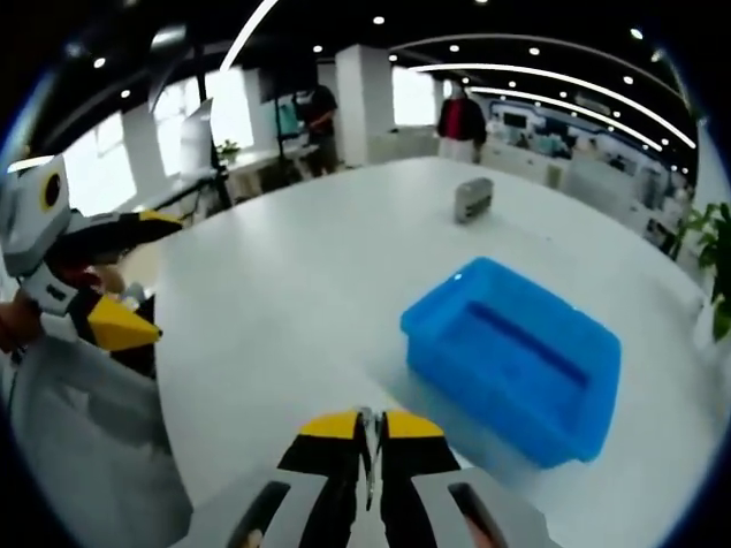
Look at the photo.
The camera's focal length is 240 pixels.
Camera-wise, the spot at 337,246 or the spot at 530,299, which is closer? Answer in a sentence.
Of the two, the spot at 337,246 and the spot at 530,299, the one nearest the camera is the spot at 530,299.
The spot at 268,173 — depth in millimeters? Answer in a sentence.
In this image, the depth of the spot at 268,173 is roughly 2303mm.
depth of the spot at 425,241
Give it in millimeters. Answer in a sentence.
Seen from the camera, the spot at 425,241 lies at a depth of 359mm.
